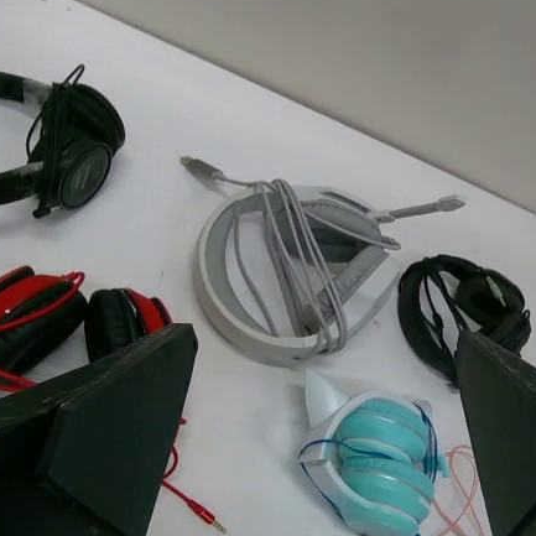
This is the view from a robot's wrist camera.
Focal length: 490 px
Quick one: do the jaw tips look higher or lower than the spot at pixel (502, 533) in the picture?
Higher

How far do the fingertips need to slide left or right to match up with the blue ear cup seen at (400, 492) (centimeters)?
Right by 5.4 cm

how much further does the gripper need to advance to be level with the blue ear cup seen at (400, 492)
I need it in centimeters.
Approx. 3.8 cm

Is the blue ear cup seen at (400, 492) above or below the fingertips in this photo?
Below

